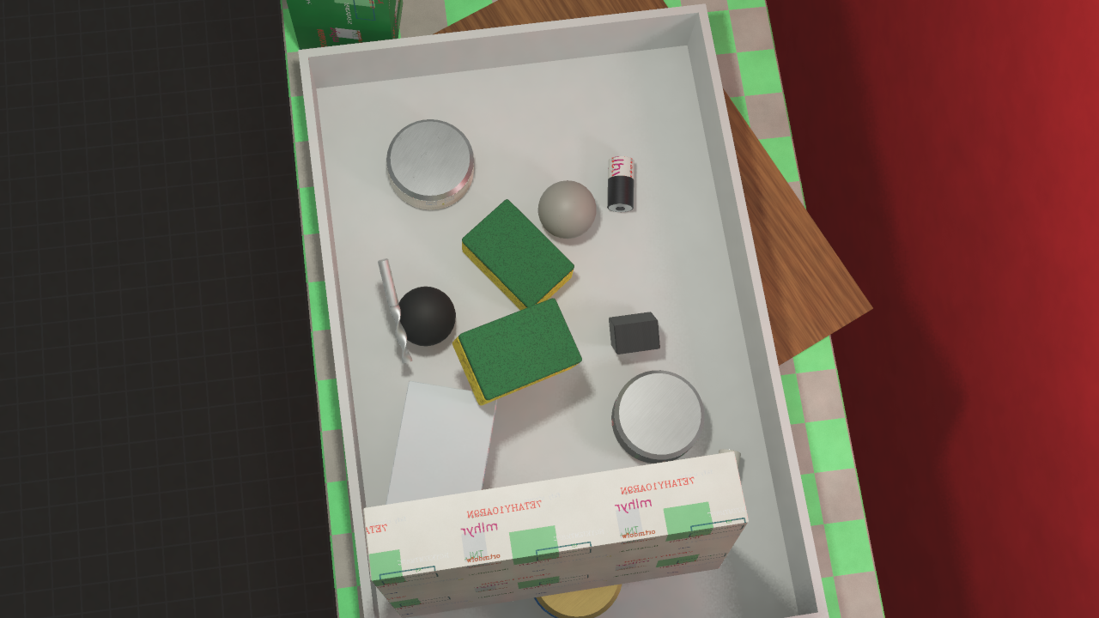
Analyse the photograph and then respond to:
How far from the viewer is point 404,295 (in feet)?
4.15

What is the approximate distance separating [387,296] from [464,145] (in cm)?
17.7

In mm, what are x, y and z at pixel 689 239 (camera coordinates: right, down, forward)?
(140, -70, 1338)

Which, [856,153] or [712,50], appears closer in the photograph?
[712,50]

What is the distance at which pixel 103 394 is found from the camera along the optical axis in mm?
2142

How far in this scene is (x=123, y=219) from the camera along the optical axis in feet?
7.28

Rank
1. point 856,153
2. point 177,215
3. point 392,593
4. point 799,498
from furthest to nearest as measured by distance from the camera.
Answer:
1. point 177,215
2. point 856,153
3. point 799,498
4. point 392,593

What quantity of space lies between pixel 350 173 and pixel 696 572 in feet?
1.68

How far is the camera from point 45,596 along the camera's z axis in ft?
6.75

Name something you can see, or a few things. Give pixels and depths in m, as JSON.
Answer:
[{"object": "can", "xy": [430, 164], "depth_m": 1.306}]

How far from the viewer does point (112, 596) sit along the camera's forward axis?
206.3cm

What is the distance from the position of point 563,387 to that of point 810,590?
296 millimetres

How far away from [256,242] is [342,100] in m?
0.92

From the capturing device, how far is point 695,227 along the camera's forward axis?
1.34 meters

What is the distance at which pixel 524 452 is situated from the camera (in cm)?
127.3

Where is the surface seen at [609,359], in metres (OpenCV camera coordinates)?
(0.058, 0.049, 1.302)

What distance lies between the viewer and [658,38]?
4.482 feet

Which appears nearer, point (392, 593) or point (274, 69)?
point (392, 593)
